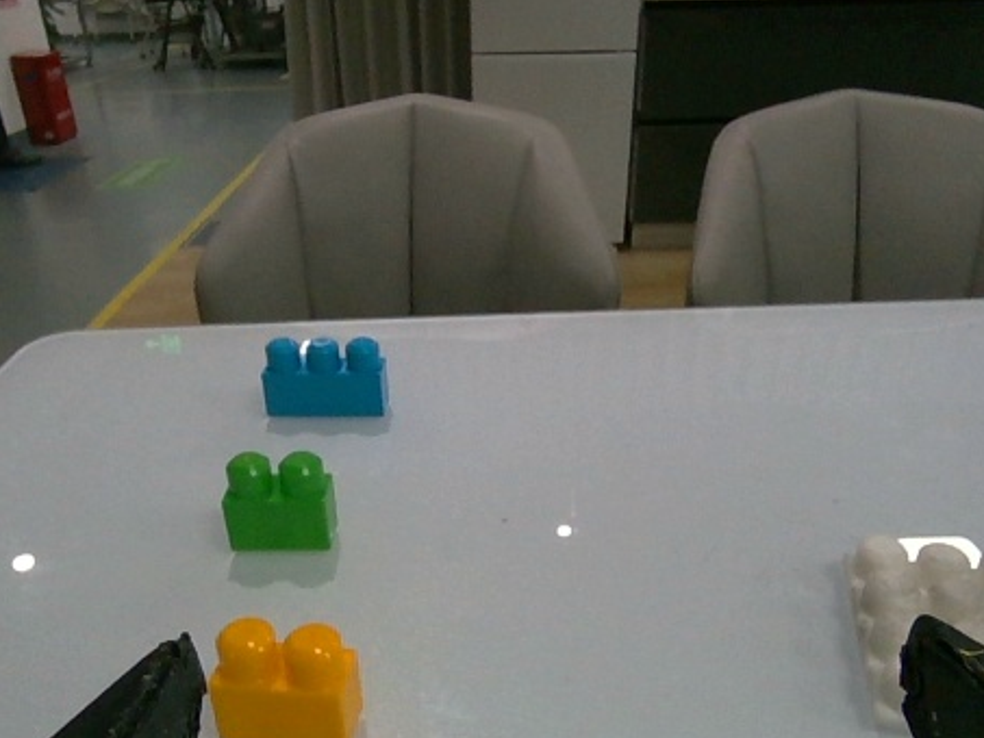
**In camera terms, does the TCP go up or down to point at the block at pixel (283, 693)? Tell me briefly.**
Down, as the camera sees it.

**What direction, left or right, puts the gripper in line with the block at pixel (283, 693)? Tell me briefly.**
Should be left.

**How far must the end effector move forward until its tips are level with the block at pixel (283, 693)? Tell me briefly.**
20.7 cm more.

